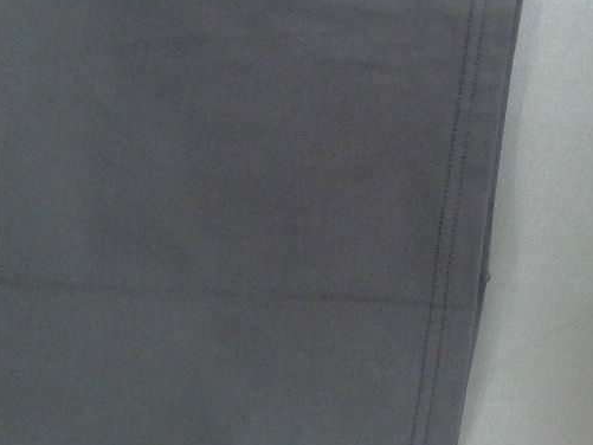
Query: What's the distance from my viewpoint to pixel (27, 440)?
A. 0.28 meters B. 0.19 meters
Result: A. 0.28 meters
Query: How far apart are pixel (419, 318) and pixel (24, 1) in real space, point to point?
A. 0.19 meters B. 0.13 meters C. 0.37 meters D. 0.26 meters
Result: D. 0.26 meters
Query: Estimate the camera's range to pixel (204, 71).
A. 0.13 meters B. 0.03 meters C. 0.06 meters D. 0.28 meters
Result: D. 0.28 meters
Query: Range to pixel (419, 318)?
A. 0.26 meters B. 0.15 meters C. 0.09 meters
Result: A. 0.26 meters
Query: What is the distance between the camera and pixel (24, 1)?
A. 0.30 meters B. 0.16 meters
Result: A. 0.30 meters
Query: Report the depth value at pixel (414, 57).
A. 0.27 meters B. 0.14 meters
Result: A. 0.27 meters
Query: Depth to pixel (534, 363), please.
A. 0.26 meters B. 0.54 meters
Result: A. 0.26 meters
